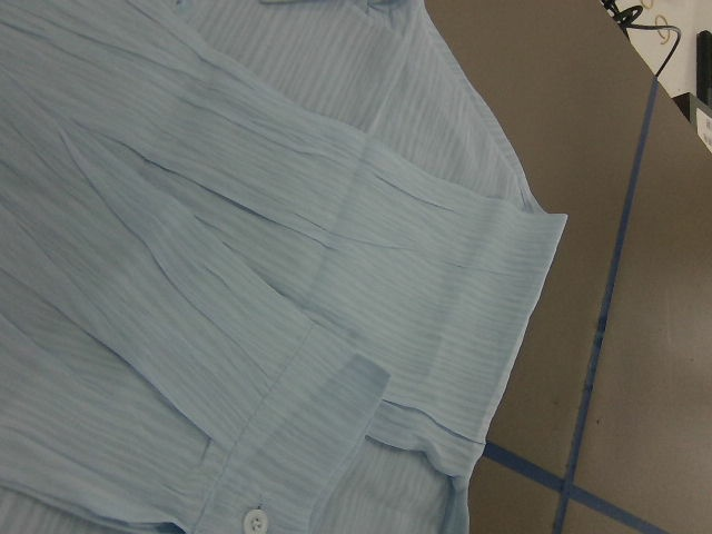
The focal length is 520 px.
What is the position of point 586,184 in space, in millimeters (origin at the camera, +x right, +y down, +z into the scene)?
(188, -70, 423)

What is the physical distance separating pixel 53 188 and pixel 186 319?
0.074 meters

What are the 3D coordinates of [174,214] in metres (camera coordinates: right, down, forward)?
(-0.080, -0.025, 0.228)

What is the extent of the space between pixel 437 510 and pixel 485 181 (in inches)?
8.18

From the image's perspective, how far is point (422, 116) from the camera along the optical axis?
1.058ft

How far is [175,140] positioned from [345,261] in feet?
0.339

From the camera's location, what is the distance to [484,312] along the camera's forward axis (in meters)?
0.327

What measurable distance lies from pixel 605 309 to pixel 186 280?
0.338 meters

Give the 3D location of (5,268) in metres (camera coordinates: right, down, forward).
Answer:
(-0.130, -0.001, 0.191)

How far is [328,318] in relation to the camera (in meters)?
0.268

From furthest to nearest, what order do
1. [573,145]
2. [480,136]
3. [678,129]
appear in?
[678,129], [573,145], [480,136]

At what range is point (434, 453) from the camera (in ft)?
0.949

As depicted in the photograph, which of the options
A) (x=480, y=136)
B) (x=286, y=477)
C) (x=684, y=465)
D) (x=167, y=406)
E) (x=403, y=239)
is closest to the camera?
(x=167, y=406)

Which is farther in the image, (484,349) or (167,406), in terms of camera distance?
(484,349)

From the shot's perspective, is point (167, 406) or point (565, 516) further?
point (565, 516)

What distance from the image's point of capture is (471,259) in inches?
12.98

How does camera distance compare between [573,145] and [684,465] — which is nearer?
[573,145]

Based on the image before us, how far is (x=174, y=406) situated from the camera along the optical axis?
22.0 cm

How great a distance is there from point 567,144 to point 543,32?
90 mm

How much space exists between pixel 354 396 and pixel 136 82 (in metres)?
0.182

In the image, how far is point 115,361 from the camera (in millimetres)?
209

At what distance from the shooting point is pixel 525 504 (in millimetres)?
342

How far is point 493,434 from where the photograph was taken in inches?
13.10
